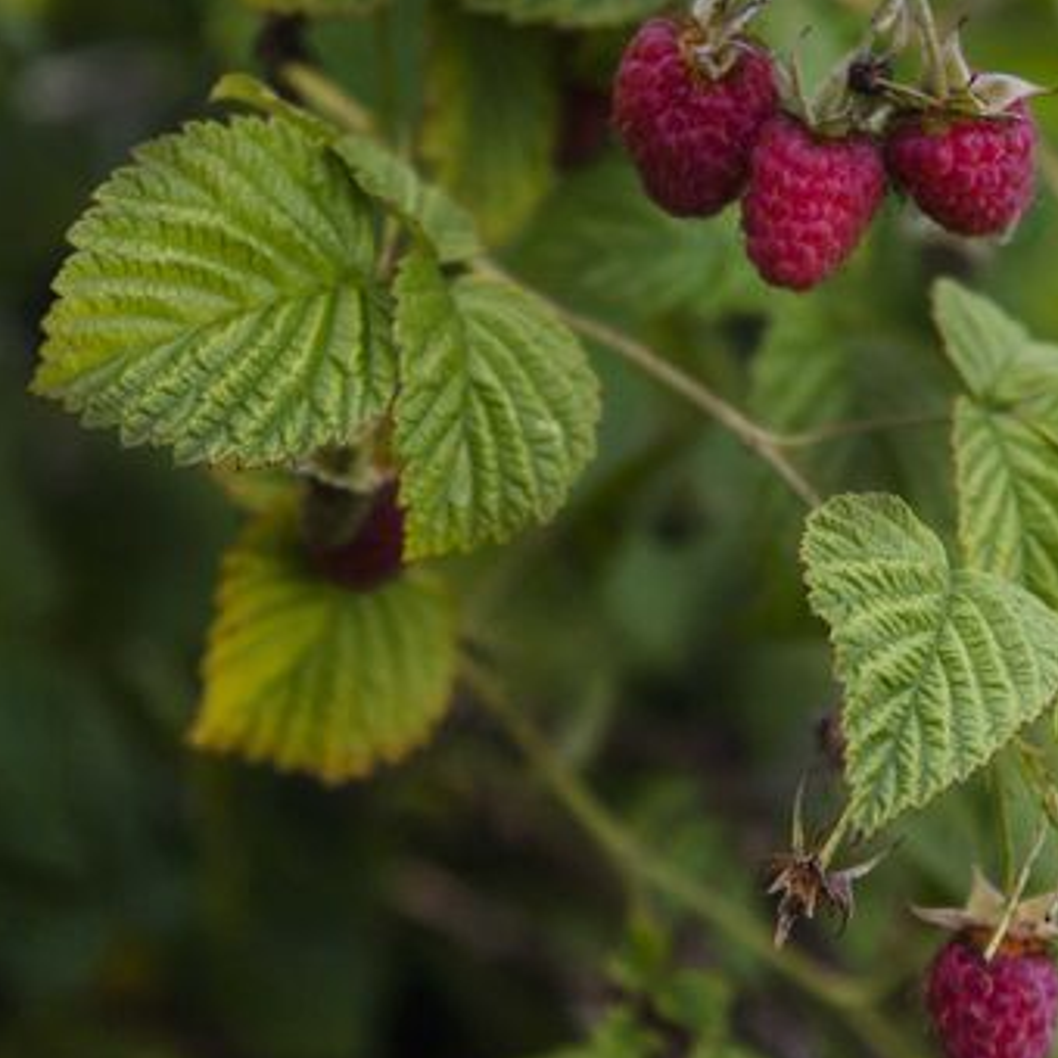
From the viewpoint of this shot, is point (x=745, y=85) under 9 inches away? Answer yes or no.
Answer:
No.
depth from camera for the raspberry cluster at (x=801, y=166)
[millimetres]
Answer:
Close to 407 millimetres.
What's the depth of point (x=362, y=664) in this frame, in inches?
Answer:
Looks like 19 inches.
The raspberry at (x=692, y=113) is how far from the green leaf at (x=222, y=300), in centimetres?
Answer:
Straight line: 5 centimetres.
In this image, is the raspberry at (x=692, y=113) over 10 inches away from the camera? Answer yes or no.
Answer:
Yes.
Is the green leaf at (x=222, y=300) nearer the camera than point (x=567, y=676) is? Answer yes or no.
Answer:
Yes.
